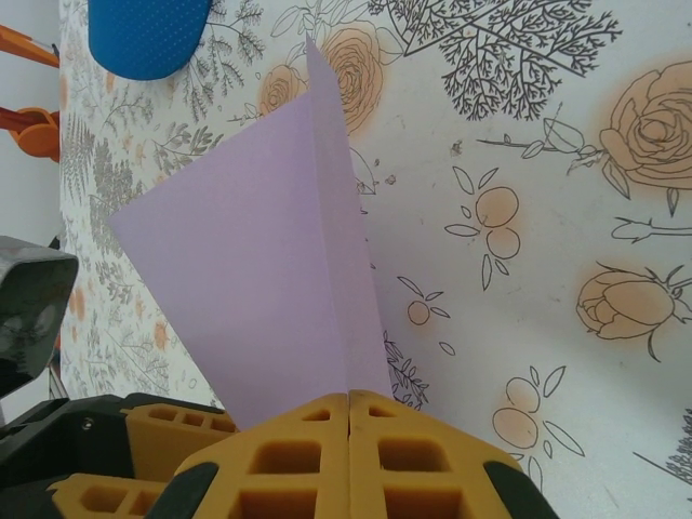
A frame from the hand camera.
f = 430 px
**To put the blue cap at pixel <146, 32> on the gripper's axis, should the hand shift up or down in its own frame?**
Up

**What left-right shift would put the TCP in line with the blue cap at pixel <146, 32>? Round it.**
Left: 0.12 meters

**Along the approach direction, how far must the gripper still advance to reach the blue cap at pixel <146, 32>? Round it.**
0.21 meters

